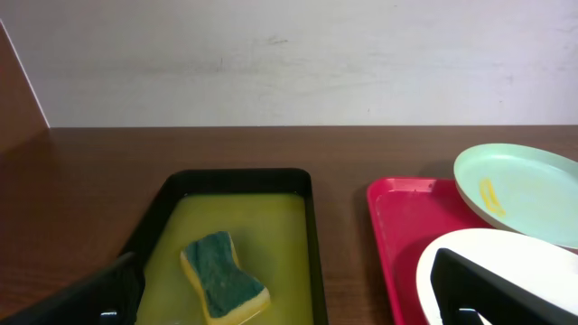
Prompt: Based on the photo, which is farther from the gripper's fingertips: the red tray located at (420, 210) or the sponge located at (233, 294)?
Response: the red tray

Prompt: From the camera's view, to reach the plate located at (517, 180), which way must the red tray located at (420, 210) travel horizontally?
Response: right

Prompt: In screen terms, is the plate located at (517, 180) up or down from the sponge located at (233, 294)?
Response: up

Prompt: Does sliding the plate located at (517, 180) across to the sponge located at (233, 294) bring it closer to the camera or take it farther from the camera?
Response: closer

